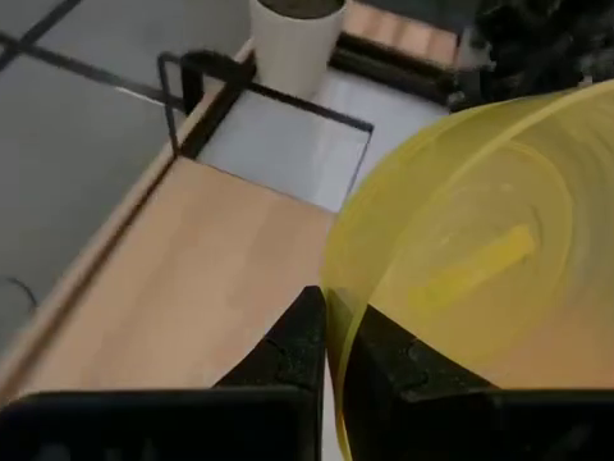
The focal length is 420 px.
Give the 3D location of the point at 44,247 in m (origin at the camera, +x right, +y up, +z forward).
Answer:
(-0.853, -0.056, 1.297)

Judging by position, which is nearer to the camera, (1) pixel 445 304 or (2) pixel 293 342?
(2) pixel 293 342

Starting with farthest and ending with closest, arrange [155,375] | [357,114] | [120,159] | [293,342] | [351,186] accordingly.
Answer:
[120,159] > [357,114] > [351,186] > [155,375] > [293,342]

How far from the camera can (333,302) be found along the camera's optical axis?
0.096 metres

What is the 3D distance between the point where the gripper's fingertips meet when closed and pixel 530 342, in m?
0.084

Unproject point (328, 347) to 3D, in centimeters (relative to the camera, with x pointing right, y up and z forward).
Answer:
(0.5, -2.6, 9.2)

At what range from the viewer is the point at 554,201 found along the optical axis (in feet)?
0.445

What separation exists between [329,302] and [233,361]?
0.968 feet

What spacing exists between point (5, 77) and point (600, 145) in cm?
208.2

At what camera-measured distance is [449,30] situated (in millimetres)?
761

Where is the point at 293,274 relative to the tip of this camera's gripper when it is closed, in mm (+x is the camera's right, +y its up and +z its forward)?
(-19, -24, 307)

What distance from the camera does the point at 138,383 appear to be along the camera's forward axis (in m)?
0.342

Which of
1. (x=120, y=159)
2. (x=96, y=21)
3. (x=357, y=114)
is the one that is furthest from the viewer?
(x=96, y=21)

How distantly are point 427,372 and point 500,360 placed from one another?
100 millimetres

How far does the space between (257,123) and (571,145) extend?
1.614 ft

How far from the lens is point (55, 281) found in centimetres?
124.5

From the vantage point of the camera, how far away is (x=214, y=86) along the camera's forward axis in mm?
583

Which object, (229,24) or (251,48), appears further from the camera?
(229,24)

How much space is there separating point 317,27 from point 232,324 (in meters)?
0.362

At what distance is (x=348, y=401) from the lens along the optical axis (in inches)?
3.33

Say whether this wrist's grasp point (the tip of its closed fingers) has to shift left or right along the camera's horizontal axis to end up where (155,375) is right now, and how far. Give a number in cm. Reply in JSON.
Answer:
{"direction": "left", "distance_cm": 13.5}

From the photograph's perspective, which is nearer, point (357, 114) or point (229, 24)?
point (357, 114)

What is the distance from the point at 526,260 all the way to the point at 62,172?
1632 mm

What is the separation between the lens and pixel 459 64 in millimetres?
696

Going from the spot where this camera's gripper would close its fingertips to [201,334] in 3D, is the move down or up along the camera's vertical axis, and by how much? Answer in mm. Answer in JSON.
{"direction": "down", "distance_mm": 74}

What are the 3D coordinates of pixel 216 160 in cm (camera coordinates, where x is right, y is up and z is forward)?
(-11.7, 9.0, 53.3)

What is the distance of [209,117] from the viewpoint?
0.552 m
